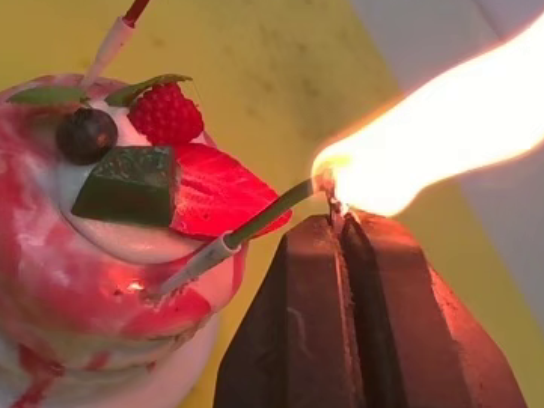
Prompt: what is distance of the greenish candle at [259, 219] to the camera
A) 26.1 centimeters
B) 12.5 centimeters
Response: B

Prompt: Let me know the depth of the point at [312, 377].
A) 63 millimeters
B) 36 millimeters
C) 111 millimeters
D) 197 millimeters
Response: A

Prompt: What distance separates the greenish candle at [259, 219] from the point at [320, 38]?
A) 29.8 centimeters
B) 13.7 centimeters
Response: A

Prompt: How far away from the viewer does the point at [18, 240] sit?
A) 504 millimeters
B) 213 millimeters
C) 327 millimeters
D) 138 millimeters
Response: D

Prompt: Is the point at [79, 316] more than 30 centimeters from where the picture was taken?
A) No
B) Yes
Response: A

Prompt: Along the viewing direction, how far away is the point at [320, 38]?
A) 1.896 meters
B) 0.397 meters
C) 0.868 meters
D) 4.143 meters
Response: B

